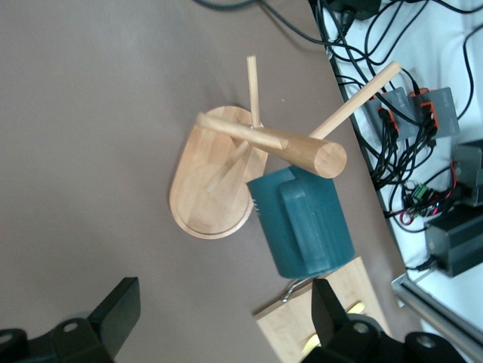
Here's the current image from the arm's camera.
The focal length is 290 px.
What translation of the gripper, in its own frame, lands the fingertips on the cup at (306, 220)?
right: 6.1cm, up: 2.7cm and forward: 7.3cm
